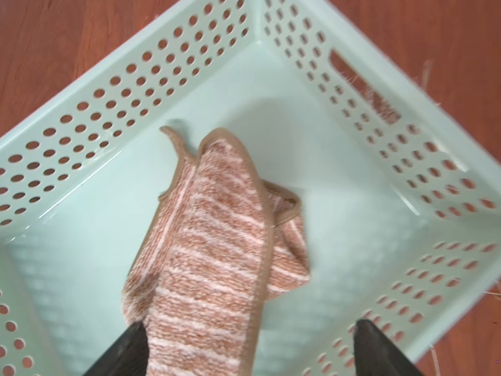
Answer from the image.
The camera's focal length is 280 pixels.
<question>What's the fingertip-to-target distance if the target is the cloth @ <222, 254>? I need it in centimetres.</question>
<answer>The fingertips are 10.7 centimetres from the cloth @ <222, 254>.</answer>
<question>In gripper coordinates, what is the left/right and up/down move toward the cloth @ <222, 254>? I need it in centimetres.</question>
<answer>To line the gripper up with the cloth @ <222, 254> in its own frame, it should move 2.7 centimetres left and 4.4 centimetres down.</answer>
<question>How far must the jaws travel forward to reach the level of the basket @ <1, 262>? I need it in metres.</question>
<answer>Still 0.128 metres.</answer>
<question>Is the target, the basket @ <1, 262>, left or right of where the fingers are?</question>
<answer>Left.</answer>
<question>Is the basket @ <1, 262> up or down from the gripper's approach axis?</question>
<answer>In the tool frame, pointing straight at the basket @ <1, 262> requires the gripper to move down.</answer>
